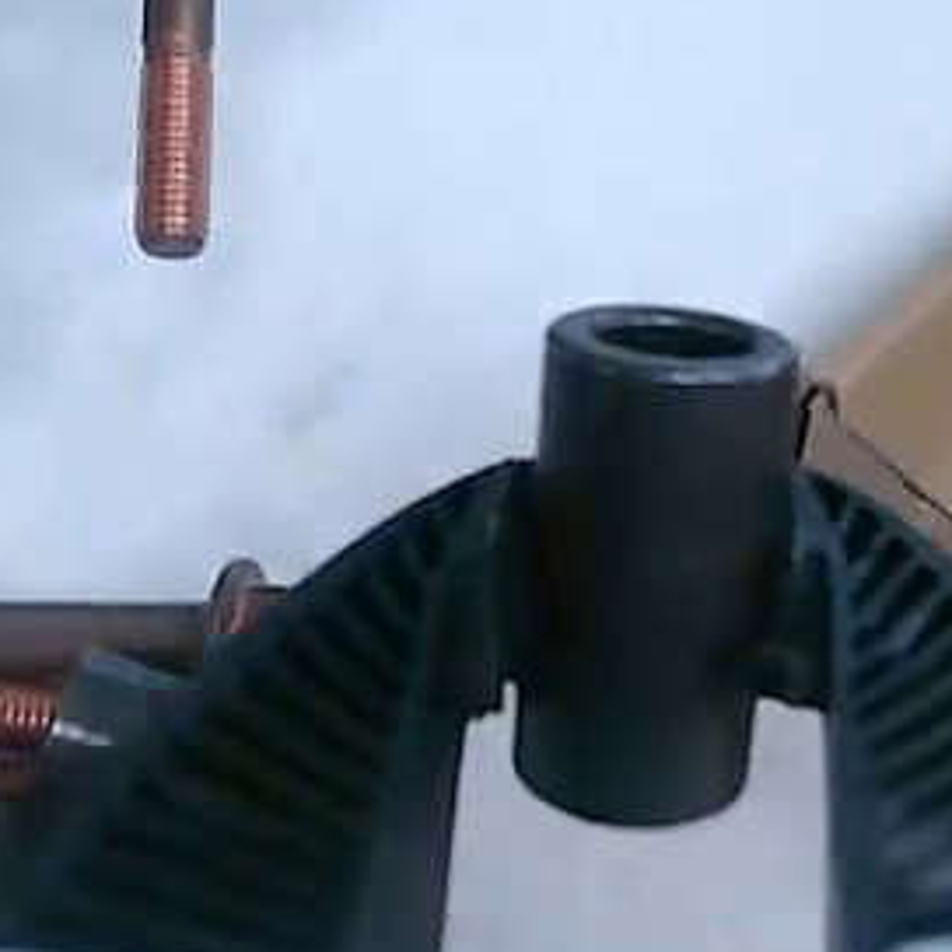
**Determine the physical width of the black sleeve at pixel (659, 407). In inches, please.**
0.8 inches

**I'd like the real length of the black sleeve at pixel (659, 407), please. In inches, please.**
1.7 inches

**how far away is the black sleeve at pixel (659, 407) from the camera in this shot
In inches, please.**
4.7 inches

